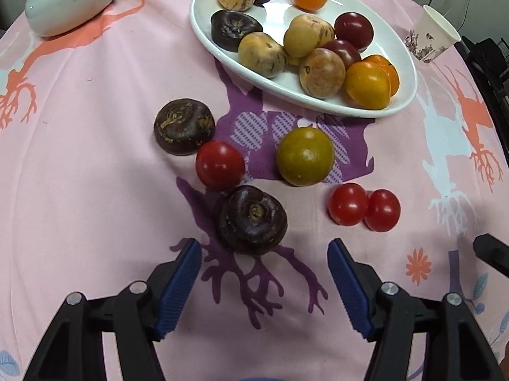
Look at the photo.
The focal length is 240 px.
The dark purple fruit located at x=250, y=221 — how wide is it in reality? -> 4.3 cm.
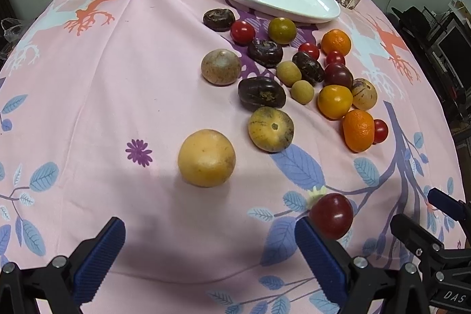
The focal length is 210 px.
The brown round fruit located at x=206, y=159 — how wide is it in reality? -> 4.4 cm.
